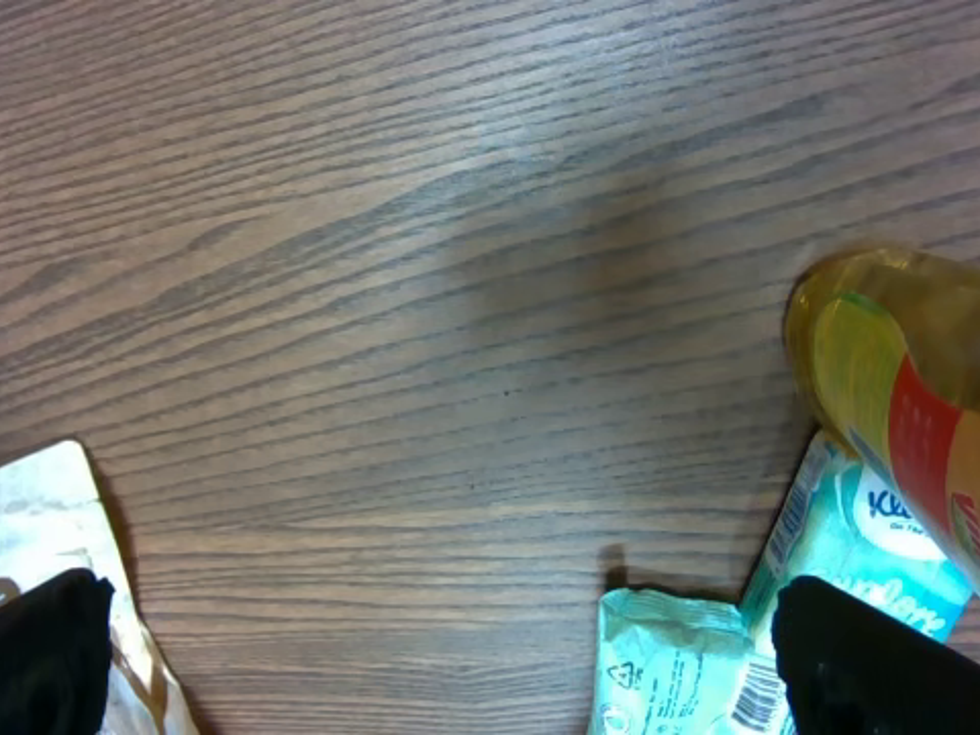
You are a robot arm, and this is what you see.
1. Gripper-to-bottle alignment offset, please. [millimeters] No need to be exact. Return JSON. Use signs: + is right and down.
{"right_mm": 88, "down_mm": -22}
2. The distance from the gripper fingertips to the snack bag at [19, 529] is what? [millimeters] No need to be exact. Return JSON.
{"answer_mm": 271}
3. Would the hand remain short of the bottle following a 20 millimetres forward move along its axis? Return JSON.
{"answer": true}
